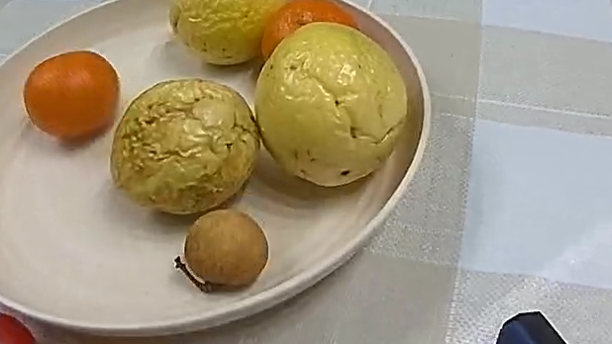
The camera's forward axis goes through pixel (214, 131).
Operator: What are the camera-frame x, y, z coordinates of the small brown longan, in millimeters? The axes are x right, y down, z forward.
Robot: (-5, 30, 187)
